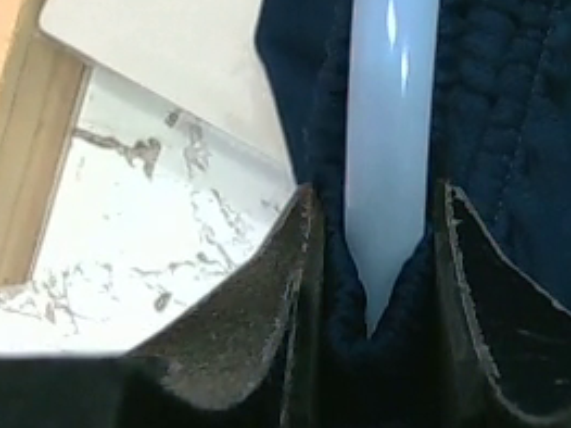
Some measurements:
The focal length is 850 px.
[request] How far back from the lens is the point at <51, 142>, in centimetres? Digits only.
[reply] 39.7
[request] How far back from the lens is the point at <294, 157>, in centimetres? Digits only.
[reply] 29.9
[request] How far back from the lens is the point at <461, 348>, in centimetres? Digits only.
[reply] 8.5
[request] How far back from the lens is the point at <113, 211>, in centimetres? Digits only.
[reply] 39.8
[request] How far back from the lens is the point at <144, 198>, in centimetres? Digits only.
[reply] 39.0
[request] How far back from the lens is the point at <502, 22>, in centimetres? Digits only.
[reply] 15.2
